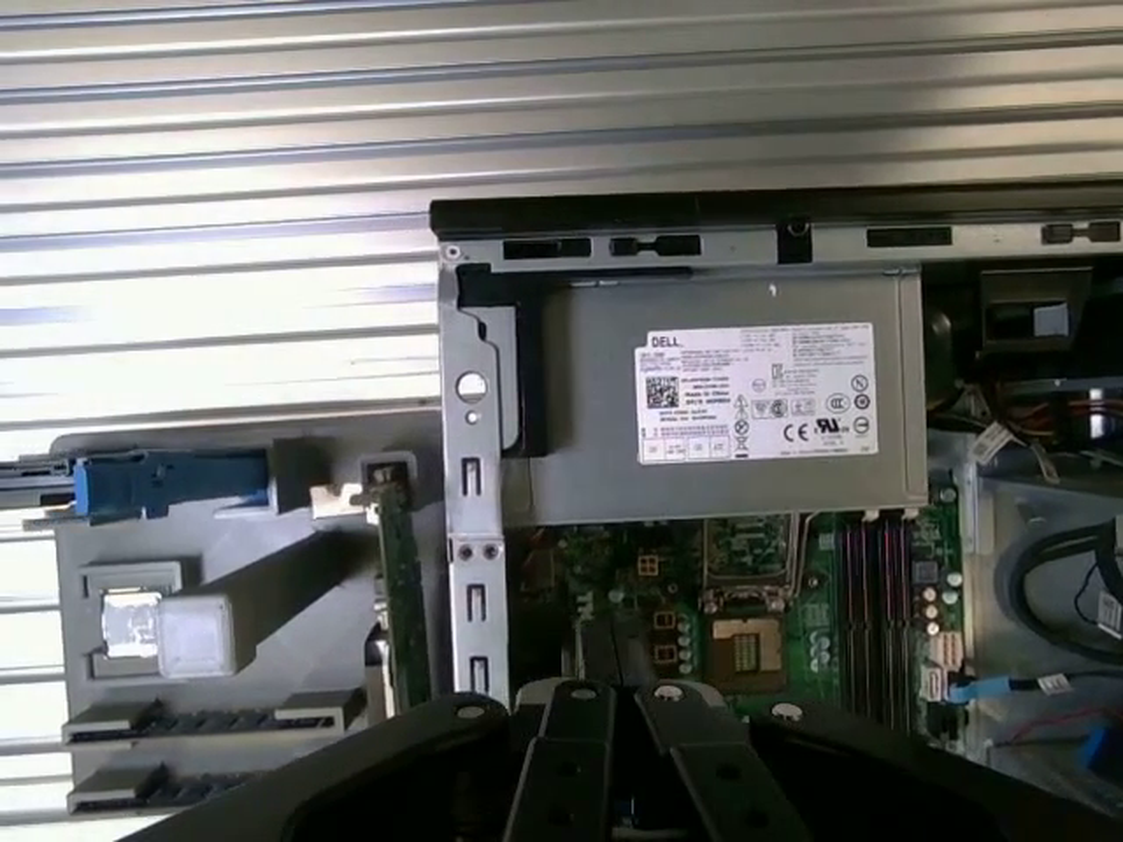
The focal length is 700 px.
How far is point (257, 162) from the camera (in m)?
0.377
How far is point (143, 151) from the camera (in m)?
0.377
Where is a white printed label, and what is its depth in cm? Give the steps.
Pixel: (727, 393)
Opposite edges: (638, 398), (874, 388)
Apparent size = √((874 - 638)² + (398 - 388)²) = 236 px
Physical size ≈ 7.7 cm
Distance from the camera = focal length × physical size / apparent size = 700 × 7.7 / 236 = 22.8 cm
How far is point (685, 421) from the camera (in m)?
0.223
